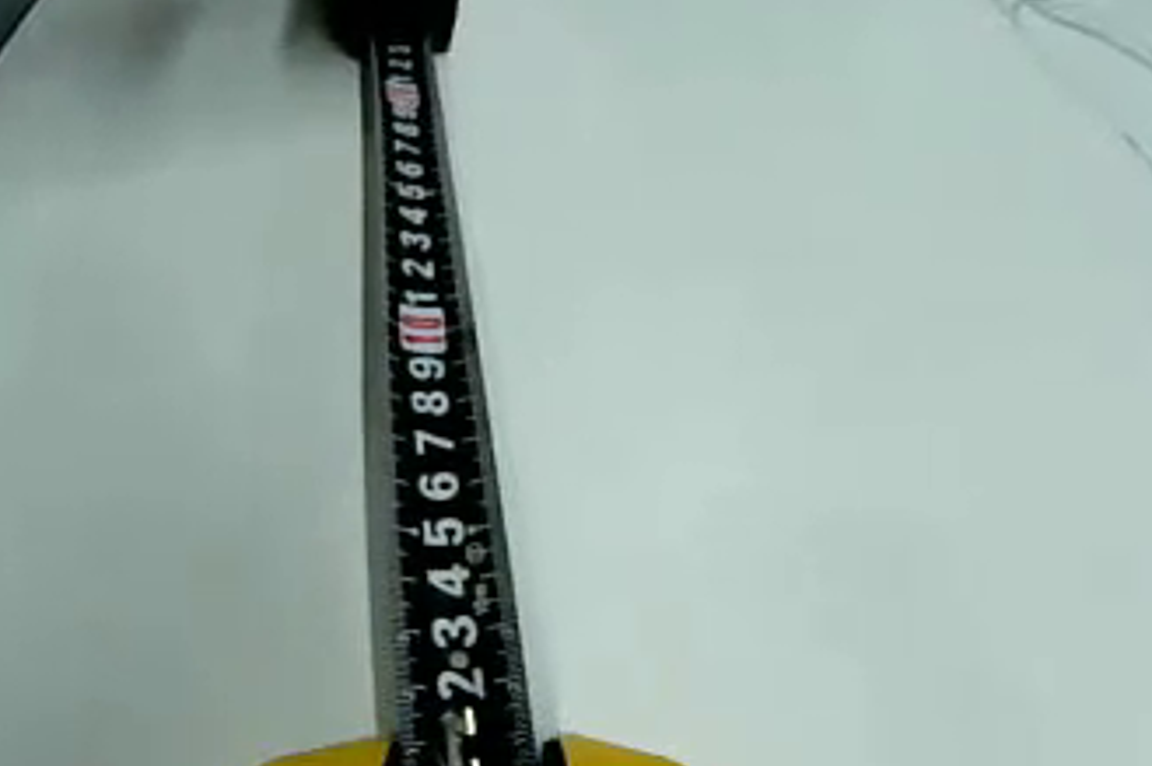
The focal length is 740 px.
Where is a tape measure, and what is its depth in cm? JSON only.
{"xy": [439, 515], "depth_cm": 14.6}
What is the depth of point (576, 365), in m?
0.17
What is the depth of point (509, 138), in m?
0.22
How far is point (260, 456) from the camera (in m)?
0.16
